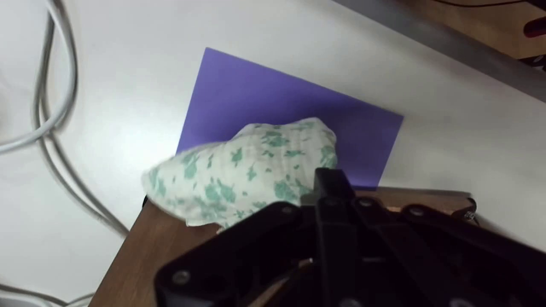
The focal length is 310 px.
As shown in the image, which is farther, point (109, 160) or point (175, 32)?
point (109, 160)

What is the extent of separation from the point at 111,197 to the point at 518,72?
537 mm

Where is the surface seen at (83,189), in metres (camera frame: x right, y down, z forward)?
(-0.245, 0.044, 0.401)

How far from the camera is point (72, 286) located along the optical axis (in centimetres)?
42.4

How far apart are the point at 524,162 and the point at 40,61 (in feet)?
2.017

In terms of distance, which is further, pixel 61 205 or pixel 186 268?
pixel 61 205

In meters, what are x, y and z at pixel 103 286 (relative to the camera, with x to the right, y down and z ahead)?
(-0.150, 0.115, 0.274)

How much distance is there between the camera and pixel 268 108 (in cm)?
38.9

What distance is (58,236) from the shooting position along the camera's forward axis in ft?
1.345

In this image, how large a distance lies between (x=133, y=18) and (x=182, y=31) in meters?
0.058

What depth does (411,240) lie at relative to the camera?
96 mm

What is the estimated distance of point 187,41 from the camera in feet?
1.220

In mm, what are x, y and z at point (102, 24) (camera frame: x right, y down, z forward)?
(-202, -153, 366)

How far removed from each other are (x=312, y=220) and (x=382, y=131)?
0.303 metres

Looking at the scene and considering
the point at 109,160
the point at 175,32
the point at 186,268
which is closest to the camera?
the point at 186,268

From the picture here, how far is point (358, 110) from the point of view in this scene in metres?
0.392

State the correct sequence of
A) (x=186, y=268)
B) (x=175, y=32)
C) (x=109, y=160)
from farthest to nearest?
(x=109, y=160)
(x=175, y=32)
(x=186, y=268)

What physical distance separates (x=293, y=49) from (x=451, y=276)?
0.338 m

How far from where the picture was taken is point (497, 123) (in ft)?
1.304

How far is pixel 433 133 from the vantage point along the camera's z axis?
0.399 m

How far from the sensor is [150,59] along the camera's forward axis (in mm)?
375

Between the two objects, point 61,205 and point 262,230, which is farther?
point 61,205

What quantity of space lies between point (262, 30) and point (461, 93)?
0.848 ft
